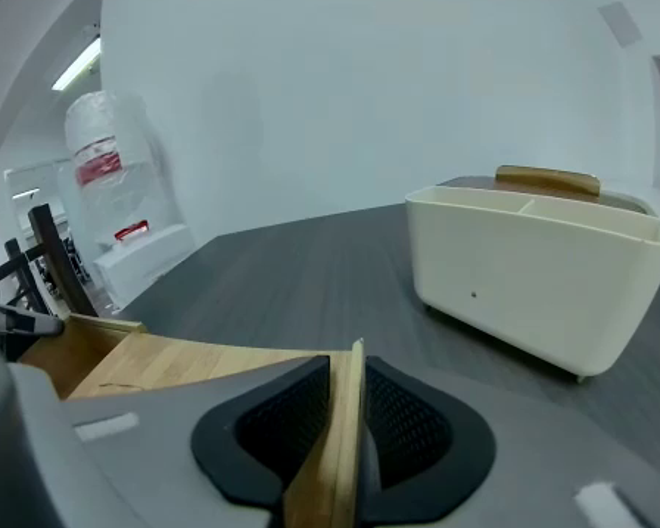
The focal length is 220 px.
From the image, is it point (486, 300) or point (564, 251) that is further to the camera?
point (486, 300)

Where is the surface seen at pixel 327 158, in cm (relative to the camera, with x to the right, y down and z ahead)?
(-1.1, -30.3, 61.0)

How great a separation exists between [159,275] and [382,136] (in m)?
0.739

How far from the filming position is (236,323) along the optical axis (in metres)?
0.294

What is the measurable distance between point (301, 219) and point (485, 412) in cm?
66.4

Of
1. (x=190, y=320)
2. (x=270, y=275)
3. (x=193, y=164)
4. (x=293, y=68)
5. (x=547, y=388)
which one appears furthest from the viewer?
(x=193, y=164)

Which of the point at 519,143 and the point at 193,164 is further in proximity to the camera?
the point at 193,164

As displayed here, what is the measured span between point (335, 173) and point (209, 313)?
1.620 feet

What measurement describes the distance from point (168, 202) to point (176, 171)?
0.109m

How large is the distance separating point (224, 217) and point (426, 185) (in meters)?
0.661

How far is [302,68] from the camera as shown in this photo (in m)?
0.499

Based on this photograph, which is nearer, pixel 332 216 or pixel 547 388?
pixel 547 388

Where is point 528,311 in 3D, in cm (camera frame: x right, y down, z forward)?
(13.0, 3.4, 11.5)

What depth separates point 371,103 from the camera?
0.526 m

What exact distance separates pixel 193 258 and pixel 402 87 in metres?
0.750

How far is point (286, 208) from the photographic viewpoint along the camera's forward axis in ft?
2.277

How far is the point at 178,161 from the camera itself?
653 mm

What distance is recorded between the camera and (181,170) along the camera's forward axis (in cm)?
66.6

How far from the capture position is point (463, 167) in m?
0.567

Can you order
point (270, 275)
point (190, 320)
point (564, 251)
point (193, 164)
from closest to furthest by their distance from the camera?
point (564, 251), point (190, 320), point (270, 275), point (193, 164)

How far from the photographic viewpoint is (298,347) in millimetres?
233

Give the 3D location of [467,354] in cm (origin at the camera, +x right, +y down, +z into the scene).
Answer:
(11.6, 8.0, 16.5)

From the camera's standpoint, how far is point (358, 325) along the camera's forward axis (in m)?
0.240
